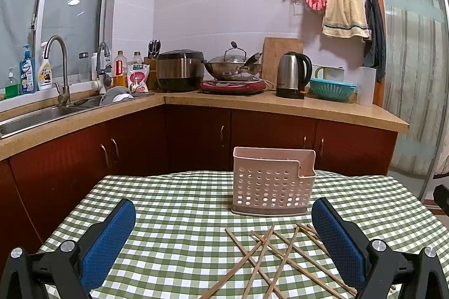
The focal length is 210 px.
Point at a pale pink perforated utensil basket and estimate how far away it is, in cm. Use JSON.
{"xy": [273, 180], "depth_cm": 43.6}
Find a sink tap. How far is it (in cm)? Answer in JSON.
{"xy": [63, 98], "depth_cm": 84.8}
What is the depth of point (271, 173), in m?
0.431
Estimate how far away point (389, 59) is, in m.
1.166
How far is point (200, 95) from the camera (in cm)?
100.8
